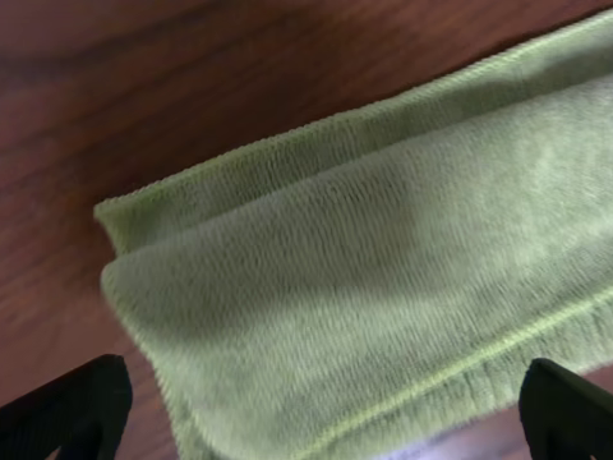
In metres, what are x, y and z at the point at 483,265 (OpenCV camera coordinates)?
(0.062, 0.012, 0.143)

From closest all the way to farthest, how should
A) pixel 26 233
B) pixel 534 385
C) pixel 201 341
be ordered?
pixel 534 385 < pixel 201 341 < pixel 26 233

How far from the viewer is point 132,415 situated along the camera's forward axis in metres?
0.15

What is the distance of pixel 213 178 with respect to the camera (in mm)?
153

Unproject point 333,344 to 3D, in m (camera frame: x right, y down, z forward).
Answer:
(0.009, 0.038, 0.139)

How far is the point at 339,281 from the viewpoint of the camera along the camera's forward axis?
0.442 feet

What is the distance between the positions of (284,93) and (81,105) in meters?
0.07

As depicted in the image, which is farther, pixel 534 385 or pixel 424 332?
pixel 424 332

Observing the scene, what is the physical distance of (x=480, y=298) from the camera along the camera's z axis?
144 millimetres

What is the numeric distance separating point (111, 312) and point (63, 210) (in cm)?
4.1

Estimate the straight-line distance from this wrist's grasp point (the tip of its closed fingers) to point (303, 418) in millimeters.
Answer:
54

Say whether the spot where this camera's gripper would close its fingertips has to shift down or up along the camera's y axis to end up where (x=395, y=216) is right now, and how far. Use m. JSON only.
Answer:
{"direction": "up", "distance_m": 0.038}

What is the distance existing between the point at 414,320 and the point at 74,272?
0.12 meters

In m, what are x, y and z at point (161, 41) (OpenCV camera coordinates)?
(-0.052, -0.068, 0.152)

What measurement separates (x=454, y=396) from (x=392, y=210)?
0.236ft

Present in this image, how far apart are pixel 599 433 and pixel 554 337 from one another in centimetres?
9.2

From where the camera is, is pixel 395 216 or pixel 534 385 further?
pixel 395 216

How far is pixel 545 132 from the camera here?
0.441 feet

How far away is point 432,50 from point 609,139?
7.0cm

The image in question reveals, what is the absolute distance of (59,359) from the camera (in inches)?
5.99

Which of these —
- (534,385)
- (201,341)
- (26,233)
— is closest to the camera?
(534,385)

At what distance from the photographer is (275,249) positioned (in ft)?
0.43

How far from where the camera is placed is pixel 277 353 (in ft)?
0.44

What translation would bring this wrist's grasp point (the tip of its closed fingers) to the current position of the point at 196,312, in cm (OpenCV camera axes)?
(-3.7, -0.8, 3.5)

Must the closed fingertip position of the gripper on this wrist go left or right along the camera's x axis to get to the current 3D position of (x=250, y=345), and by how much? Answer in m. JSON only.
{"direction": "left", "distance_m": 0.020}

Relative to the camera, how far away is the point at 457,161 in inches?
5.28
